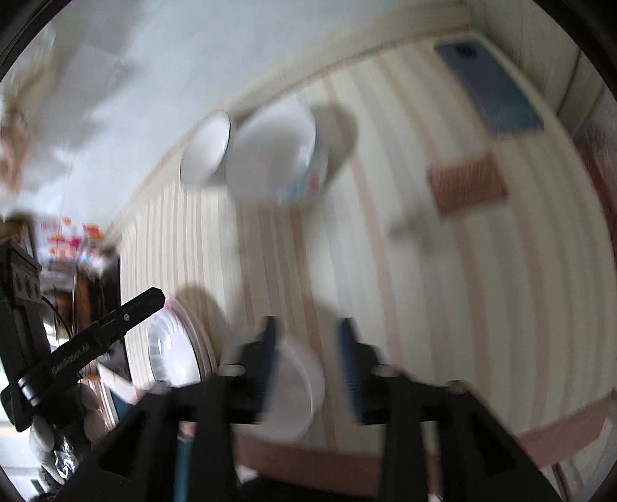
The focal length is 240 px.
how about the small white bowl at (297,393), is it farther than 60 centimeters from the camera
Answer:
No.
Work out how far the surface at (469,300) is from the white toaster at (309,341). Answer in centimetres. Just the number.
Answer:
Not in frame.
